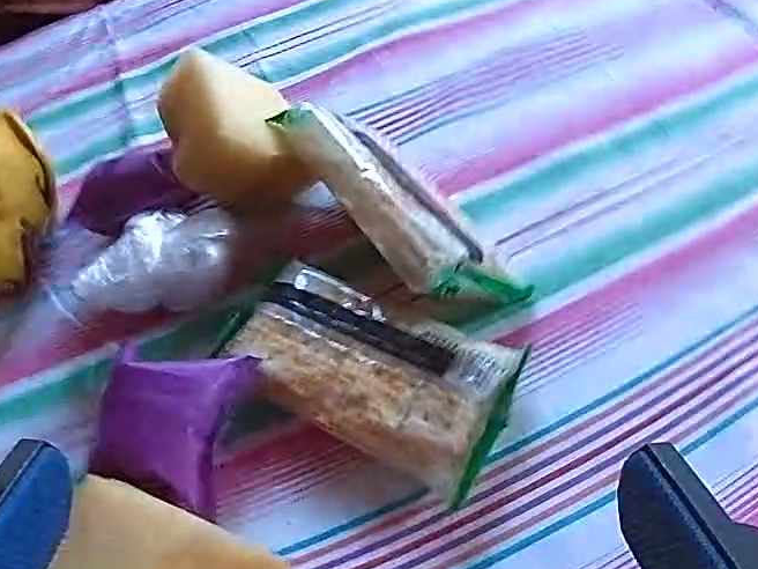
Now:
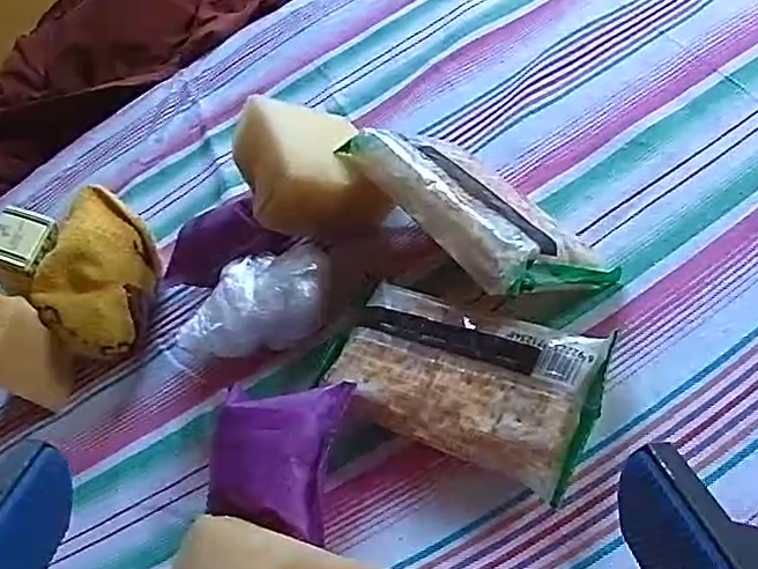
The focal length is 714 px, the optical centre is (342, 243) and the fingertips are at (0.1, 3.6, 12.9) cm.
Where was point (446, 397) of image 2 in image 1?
[354, 386]
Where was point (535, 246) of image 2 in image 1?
[464, 251]
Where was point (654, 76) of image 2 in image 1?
[586, 106]
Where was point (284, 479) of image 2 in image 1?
[178, 448]
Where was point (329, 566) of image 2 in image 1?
[227, 545]
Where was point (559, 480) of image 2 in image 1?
[462, 483]
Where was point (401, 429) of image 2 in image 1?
[299, 411]
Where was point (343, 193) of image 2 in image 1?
[269, 164]
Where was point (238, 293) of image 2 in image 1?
[145, 247]
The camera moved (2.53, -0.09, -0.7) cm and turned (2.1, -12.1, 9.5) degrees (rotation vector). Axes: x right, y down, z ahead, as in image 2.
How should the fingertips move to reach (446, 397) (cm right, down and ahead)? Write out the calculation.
Same point in image 1: (354, 386)
Lens distortion: small
With the camera's turn undone = (354, 386) rotated by (-2.1, 12.1, -9.5) degrees = (535, 401)
Shift in x = 535 - 446 = 89 px
Pixels from centre = 535 - 342 = 193 px
Depth = (focal length * move right - pixels from centre * move ahead) / shift = (714 * 2.53 - 193 * (-0.7)) / 89 = (1806.42 - (-135.1)) / 89 = 1941.52 / 89 = 21.8 cm
Right of the camera: about 3.3 cm
Down from the camera: about 4.8 cm
Offset = (right, down, depth) - fingertips = (3.3, 4.8, 21.8) - (0.1, 3.6, 12.9) = (3.2, 1.2, 8.9) cm
Between the fingers? no
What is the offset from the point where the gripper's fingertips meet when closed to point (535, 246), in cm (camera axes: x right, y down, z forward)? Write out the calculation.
Same point in image 1: (464, 251)
Lens distortion: small
With the camera's turn undone = (464, 251) rotated by (-2.1, 12.1, -9.5) degrees = (629, 244)
Shift in x = 629 - 535 = 94 px
Pixels from centre = 629 - 342 = 287 px
Depth = (focal length * move right - pixels from centre * move ahead) / shift = (714 * 2.53 - 287 * (-0.7)) / 94 = (1806.42 - (-200.9)) / 94 = 2007.32 / 94 = 21.4 cm
Right of the camera: about 6.0 cm
Down from the camera: about 0.1 cm
Offset = (right, down, depth) - fingertips = (6.0, 0.1, 21.4) - (0.1, 3.6, 12.9) = (5.9, -3.5, 8.5) cm
Between the fingers? no
